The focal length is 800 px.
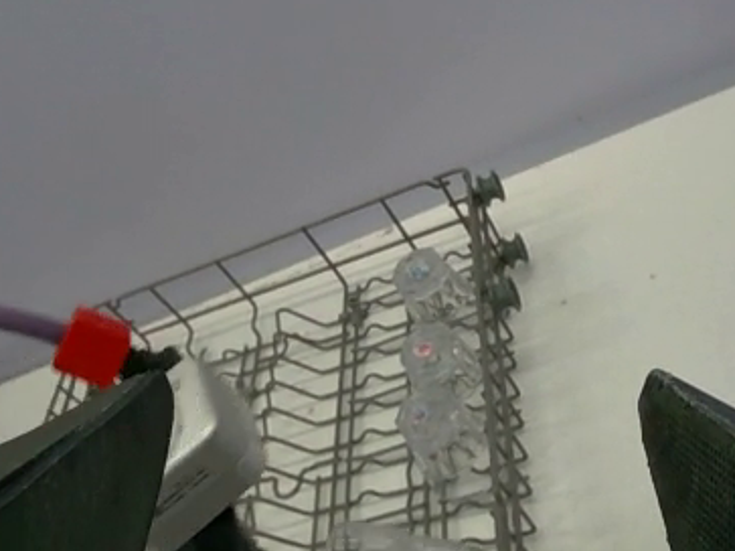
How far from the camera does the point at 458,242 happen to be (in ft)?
2.573

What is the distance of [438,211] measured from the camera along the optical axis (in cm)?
83.1

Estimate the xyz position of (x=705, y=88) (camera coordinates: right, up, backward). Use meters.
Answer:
(0.330, 0.183, -0.759)

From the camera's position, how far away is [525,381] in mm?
638

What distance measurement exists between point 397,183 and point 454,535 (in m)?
0.400

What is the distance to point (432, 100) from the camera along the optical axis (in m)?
0.784

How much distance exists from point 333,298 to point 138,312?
0.949 ft

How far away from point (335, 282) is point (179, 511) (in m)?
0.610

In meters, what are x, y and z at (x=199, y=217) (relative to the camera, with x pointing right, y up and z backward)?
(-0.183, 0.063, -0.884)

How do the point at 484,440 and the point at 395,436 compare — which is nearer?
the point at 484,440

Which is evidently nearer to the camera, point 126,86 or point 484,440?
point 484,440

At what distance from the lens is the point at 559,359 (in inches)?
25.02

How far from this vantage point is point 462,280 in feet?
2.212

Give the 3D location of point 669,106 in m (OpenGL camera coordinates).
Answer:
(0.297, 0.166, -0.768)

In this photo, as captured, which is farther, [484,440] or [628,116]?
[628,116]

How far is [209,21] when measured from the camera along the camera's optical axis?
728 millimetres

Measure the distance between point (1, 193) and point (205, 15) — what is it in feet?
1.040

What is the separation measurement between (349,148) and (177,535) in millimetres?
622

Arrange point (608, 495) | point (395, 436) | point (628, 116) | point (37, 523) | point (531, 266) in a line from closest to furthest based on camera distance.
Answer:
point (37, 523), point (608, 495), point (395, 436), point (531, 266), point (628, 116)

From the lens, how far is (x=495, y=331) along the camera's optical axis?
0.619m

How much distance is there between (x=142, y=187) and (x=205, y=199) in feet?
0.216

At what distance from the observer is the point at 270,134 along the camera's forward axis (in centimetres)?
81.2

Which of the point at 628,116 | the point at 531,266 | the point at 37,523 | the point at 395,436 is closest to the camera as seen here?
the point at 37,523
